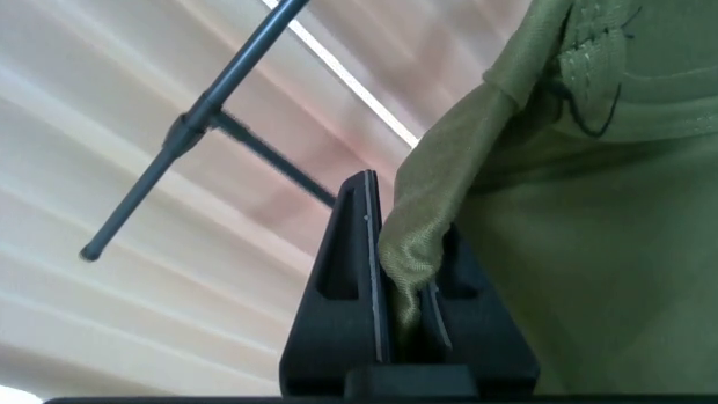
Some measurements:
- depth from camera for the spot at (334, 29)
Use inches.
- The depth is 24.8 inches.
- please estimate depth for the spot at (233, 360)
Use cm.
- Close to 116.1 centimetres.
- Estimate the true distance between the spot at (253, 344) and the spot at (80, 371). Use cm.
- Best guess: 49.2 centimetres.
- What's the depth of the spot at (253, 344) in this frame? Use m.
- The camera is 1.126 metres from the spot at (253, 344).
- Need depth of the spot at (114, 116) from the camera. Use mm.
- It's 673 millimetres away.
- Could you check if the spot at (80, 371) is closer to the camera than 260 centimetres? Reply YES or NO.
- YES
